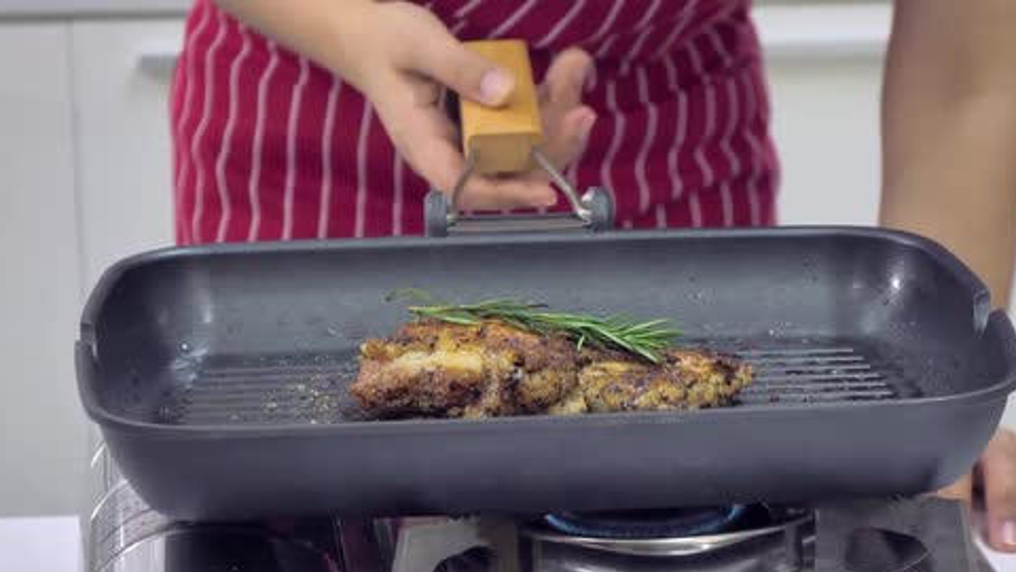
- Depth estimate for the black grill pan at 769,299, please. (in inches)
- 42.0 in
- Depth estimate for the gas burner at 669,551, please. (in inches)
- 36.4 in
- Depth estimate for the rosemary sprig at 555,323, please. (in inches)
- 40.0 in
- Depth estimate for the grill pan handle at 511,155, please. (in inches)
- 43.7 in
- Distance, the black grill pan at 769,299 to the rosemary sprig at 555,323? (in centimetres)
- 9.8 cm
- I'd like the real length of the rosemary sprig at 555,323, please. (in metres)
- 0.109 m
